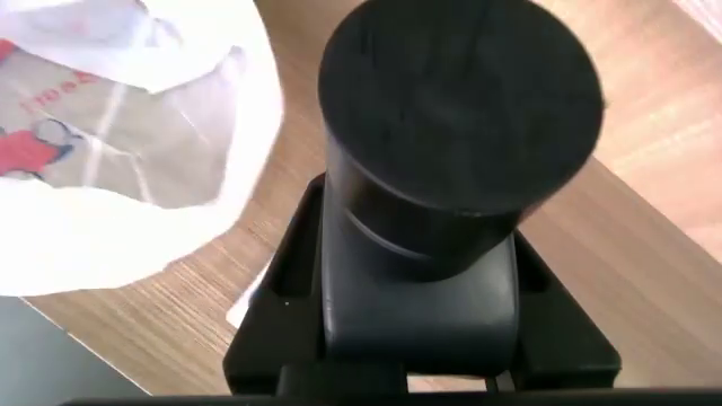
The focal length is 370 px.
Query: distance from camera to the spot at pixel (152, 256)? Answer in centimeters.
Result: 24.1 cm.
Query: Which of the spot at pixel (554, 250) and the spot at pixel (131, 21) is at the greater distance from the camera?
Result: The spot at pixel (554, 250).
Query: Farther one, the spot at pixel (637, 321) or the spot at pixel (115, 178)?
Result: The spot at pixel (637, 321).
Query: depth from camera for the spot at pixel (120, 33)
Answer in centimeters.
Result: 32.9 cm.
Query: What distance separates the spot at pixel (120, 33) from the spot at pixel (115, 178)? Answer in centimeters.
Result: 13.8 cm.
